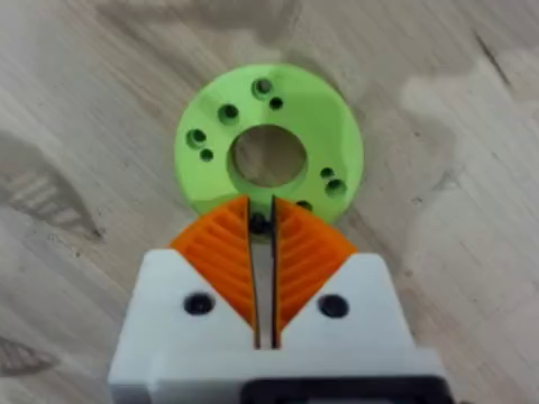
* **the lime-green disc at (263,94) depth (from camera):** 18.5 centimeters
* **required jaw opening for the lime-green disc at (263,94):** 9.1 centimeters
